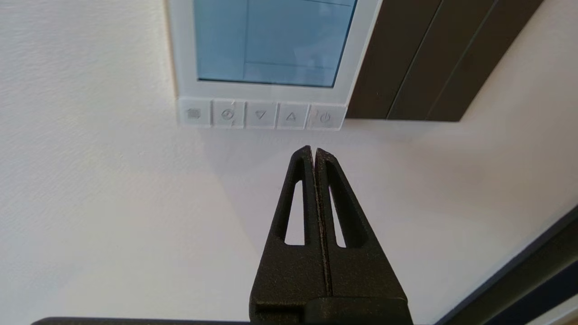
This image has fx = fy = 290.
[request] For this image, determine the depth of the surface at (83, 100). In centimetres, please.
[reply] That's 14.3 cm.
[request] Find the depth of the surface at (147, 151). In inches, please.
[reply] Its depth is about 6.7 in.
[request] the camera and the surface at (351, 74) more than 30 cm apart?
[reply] no
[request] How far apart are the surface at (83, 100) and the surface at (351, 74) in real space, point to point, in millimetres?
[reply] approx 132 mm
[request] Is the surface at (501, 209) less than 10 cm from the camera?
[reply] no
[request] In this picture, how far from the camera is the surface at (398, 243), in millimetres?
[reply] The camera is 285 mm from the surface at (398, 243).
